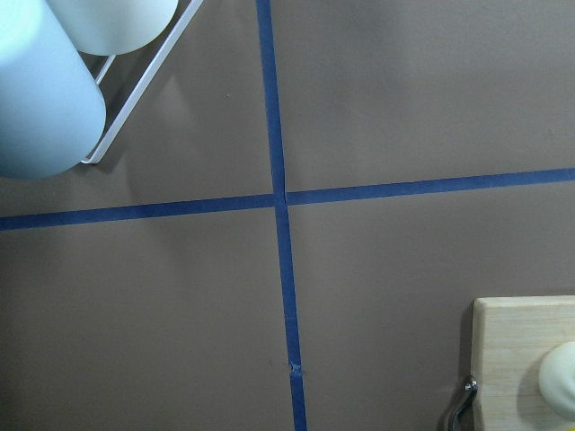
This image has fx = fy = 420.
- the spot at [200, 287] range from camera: 0.325m
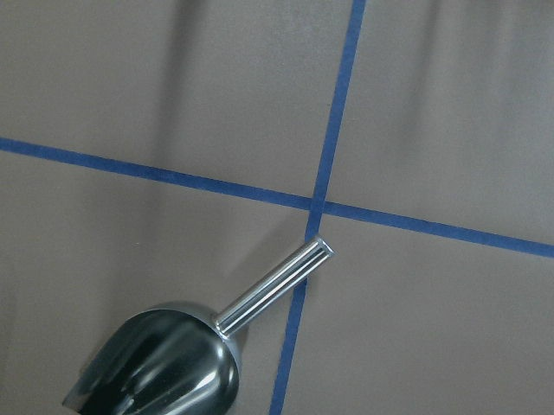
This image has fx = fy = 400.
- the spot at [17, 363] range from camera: 0.318m
